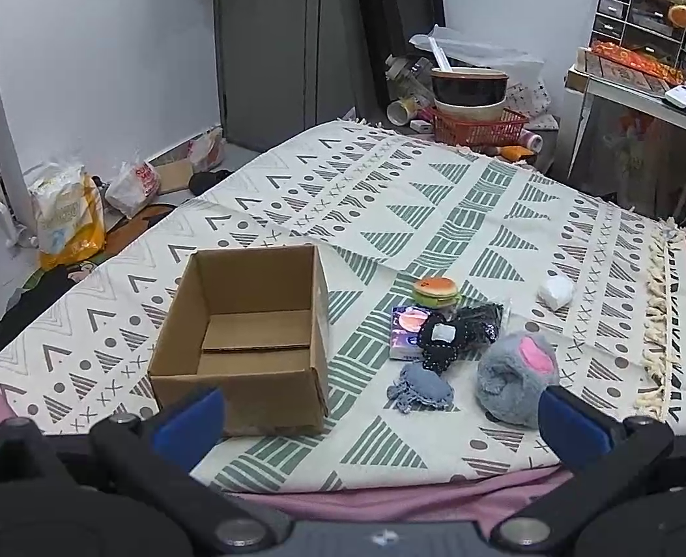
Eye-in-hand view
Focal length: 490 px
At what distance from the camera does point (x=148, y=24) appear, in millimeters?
1441 millimeters

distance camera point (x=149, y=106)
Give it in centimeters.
161.2 centimeters

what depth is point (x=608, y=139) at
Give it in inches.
41.9 inches

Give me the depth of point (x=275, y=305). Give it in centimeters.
59.9 centimeters

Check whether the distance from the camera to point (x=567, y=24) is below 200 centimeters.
yes

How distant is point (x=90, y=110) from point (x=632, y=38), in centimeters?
159.5 centimeters

